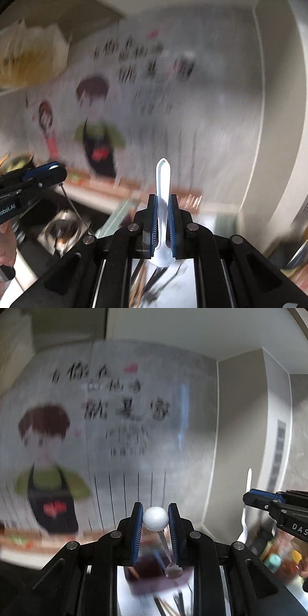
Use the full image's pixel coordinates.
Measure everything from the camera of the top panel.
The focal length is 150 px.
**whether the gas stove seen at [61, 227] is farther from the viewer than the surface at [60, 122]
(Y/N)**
N.

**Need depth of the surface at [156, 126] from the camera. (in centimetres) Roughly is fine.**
42 centimetres.

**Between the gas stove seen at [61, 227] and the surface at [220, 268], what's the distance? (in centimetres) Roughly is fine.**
57 centimetres.

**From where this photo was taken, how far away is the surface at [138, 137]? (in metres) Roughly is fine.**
0.45 metres.

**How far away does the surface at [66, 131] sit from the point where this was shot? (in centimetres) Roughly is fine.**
58 centimetres.

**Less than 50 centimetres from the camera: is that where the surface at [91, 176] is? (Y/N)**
N.

